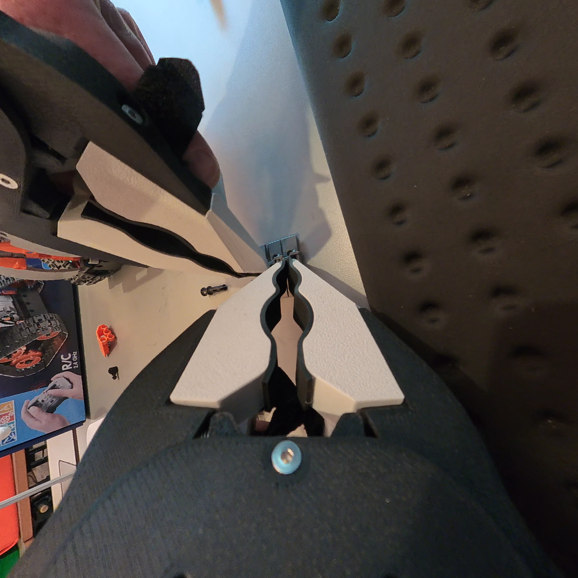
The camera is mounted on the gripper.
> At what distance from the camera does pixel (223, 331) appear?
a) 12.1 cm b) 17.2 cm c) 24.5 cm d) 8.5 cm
d
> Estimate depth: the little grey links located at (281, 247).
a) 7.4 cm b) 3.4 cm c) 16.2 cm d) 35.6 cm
c
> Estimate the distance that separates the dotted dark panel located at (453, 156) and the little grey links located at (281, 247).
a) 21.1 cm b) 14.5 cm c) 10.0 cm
c
